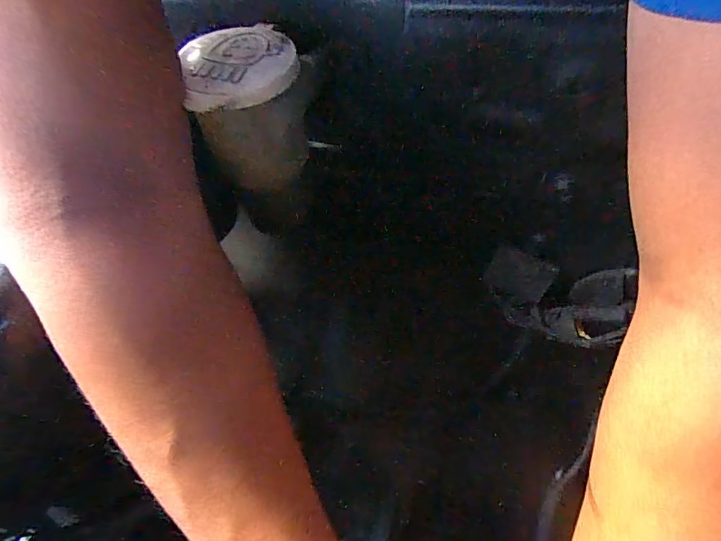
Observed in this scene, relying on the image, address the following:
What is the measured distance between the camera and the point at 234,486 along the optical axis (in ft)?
0.633

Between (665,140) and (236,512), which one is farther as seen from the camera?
(236,512)

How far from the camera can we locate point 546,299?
1.018ft

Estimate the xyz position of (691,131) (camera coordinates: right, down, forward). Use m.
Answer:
(0.104, -0.044, 0.138)

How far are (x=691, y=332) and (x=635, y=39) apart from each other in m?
0.107

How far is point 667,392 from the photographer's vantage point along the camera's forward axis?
161 millimetres

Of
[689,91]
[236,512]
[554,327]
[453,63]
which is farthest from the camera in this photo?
[554,327]

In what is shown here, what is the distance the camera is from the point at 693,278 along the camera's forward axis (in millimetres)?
151

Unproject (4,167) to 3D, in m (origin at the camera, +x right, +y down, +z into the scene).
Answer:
(-0.124, -0.036, 0.153)

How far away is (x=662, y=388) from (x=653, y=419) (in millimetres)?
15

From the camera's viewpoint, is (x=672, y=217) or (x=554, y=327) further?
(x=554, y=327)

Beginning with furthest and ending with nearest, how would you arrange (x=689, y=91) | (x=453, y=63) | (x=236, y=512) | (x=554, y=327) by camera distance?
(x=554, y=327)
(x=453, y=63)
(x=236, y=512)
(x=689, y=91)

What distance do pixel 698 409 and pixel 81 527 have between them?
352mm

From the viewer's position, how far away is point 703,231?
14.3 centimetres

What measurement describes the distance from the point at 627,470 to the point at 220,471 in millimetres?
175

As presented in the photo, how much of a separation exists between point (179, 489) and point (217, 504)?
18mm

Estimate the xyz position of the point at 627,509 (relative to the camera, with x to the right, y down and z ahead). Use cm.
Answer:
(11.8, 10.5, 19.4)

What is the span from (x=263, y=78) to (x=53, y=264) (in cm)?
11.5

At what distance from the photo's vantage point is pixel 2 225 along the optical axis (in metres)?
0.164

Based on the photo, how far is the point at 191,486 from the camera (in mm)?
189

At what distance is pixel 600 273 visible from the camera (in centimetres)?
29.2

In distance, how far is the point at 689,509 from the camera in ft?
0.548

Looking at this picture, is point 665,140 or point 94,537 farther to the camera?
point 94,537
